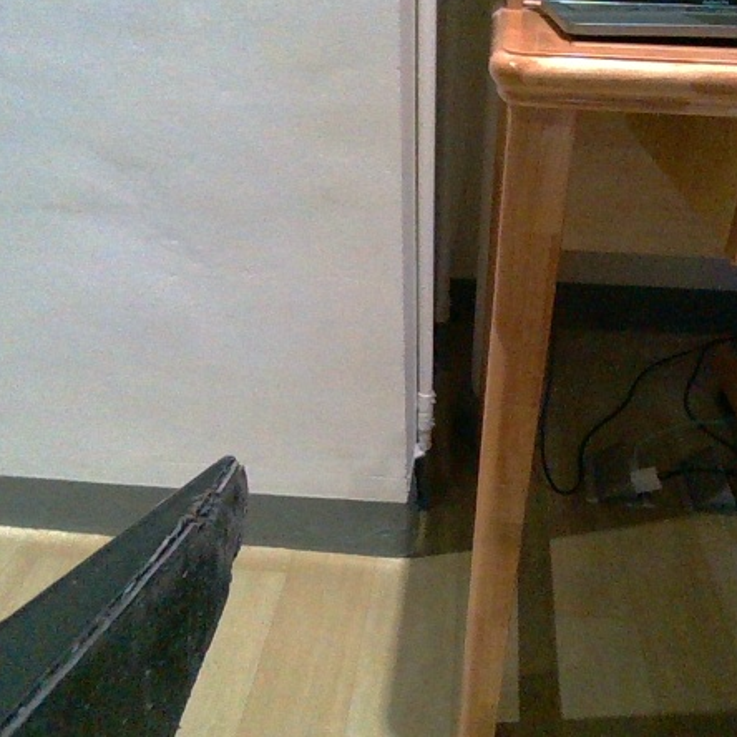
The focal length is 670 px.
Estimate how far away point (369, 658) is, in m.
0.858
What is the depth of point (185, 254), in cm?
74.1
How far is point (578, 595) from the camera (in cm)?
95.2
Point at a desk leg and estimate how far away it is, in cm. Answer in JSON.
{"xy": [540, 135], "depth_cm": 36.0}
